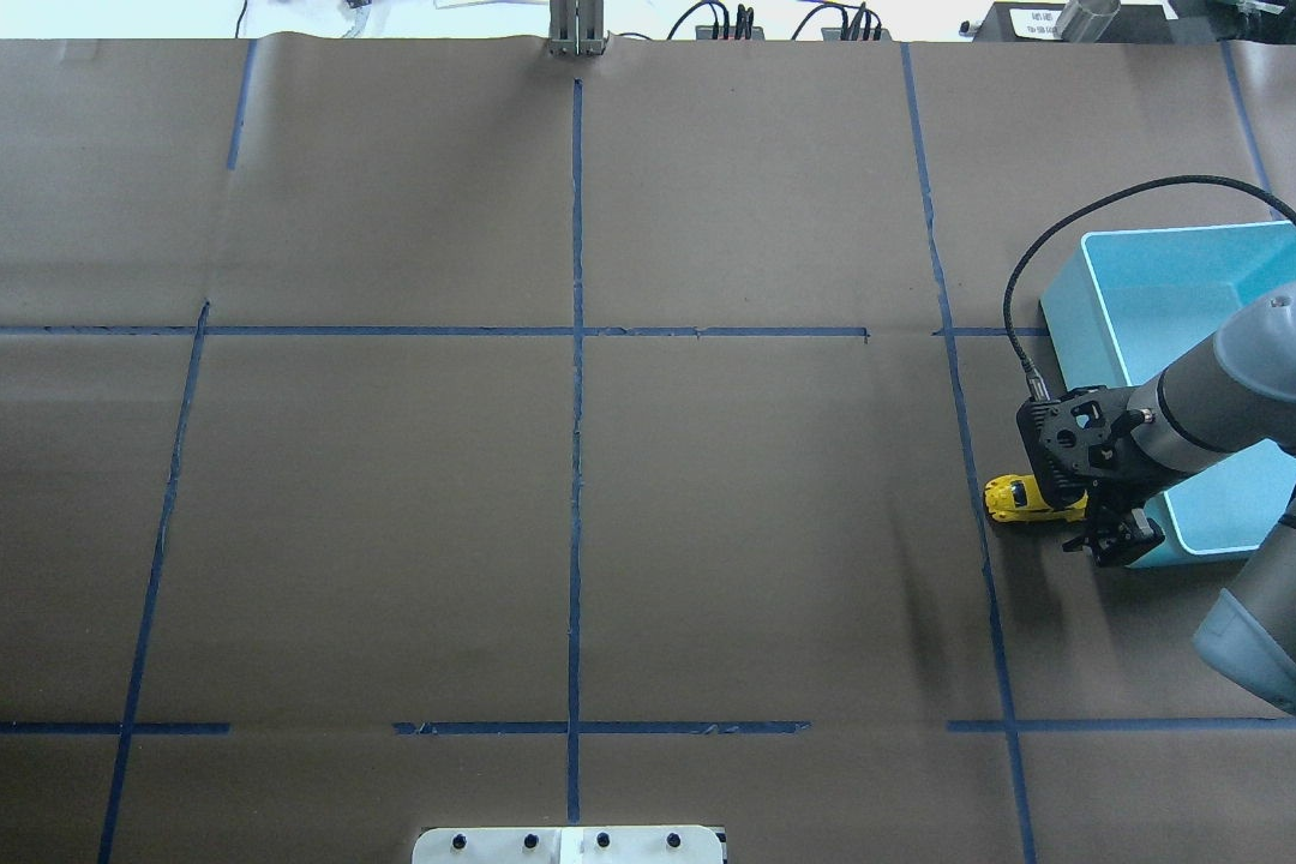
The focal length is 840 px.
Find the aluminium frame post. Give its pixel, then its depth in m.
(576, 27), 0.993 m
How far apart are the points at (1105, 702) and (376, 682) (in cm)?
66.7
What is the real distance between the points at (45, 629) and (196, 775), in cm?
20.7
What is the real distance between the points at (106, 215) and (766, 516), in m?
0.796
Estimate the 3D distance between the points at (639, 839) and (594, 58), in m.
0.860
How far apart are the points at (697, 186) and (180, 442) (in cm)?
62.5
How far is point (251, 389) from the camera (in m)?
0.865
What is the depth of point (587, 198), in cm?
95.6
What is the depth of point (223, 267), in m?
0.925
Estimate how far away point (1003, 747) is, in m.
0.756
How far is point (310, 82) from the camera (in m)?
1.014
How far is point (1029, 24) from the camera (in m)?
1.091
